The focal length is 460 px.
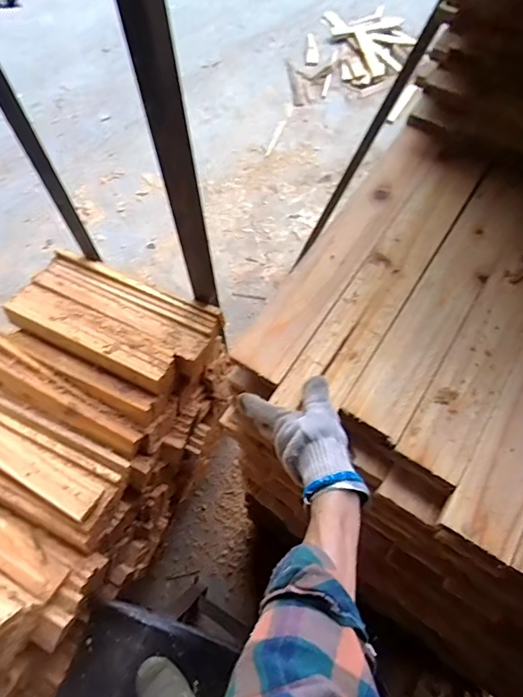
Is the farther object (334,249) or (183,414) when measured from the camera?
(183,414)

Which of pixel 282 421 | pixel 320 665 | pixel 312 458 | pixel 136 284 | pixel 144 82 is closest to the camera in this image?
pixel 320 665

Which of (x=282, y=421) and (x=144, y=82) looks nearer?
(x=282, y=421)

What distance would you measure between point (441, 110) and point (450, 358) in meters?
0.426

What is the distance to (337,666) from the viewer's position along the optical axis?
29.5cm

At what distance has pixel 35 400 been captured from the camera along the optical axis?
1.164 metres

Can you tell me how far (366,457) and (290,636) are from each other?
0.265 m

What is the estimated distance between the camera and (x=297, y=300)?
59.0 centimetres

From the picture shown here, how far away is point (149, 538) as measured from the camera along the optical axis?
1319 millimetres

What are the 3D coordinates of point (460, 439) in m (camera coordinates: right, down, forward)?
(0.222, 0.101, 0.508)

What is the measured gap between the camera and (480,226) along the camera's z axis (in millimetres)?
658

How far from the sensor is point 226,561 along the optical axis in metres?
1.818

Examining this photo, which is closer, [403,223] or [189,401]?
[403,223]

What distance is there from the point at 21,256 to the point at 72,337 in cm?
167.7

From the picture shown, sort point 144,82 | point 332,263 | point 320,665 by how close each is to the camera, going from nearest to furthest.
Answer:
point 320,665, point 332,263, point 144,82

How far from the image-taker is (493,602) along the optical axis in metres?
0.560

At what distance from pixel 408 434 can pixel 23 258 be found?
101.58 inches

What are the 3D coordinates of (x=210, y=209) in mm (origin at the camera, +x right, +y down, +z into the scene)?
(-296, -814, 2668)

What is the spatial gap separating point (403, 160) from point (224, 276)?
6.057 ft

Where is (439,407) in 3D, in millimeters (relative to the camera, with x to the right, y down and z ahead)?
(205, 68, 525)

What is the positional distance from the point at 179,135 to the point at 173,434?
783mm

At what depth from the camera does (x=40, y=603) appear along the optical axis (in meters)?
0.940

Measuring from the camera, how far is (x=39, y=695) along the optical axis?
3.436 feet
